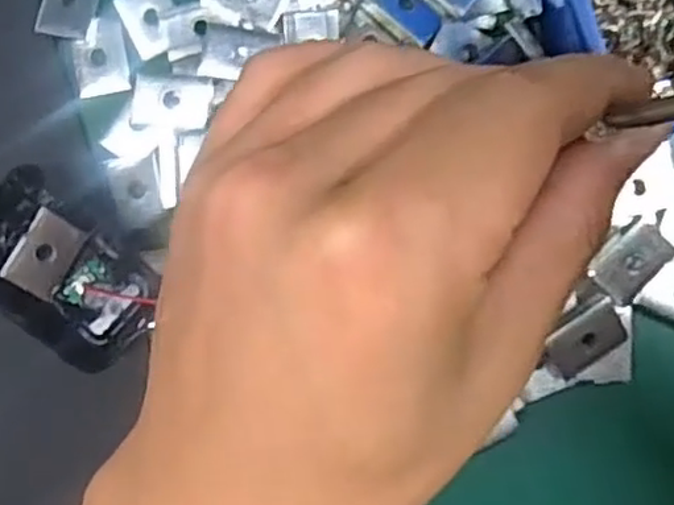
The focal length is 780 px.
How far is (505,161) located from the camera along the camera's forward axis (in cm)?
13.5

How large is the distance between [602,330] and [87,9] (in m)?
0.21

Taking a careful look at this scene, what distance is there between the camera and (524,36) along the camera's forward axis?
0.927ft

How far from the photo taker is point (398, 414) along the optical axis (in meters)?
0.14

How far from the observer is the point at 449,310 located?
5.13 inches

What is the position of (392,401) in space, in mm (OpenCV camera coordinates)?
(8, 24, 134)

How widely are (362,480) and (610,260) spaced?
180mm

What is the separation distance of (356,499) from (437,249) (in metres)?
0.05

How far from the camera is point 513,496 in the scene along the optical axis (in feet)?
1.03

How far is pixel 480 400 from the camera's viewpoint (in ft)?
0.51

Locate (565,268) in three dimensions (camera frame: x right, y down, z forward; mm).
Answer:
(42, 2, 162)

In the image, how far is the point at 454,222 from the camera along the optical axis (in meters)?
0.13

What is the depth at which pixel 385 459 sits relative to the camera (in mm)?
142

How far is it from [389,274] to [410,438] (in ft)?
0.11

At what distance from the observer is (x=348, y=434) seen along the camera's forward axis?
0.446 ft

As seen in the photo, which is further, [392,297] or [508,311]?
[508,311]

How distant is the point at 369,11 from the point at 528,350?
154 mm

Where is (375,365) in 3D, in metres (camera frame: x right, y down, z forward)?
(0.005, 0.018, 0.128)

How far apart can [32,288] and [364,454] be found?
0.16m
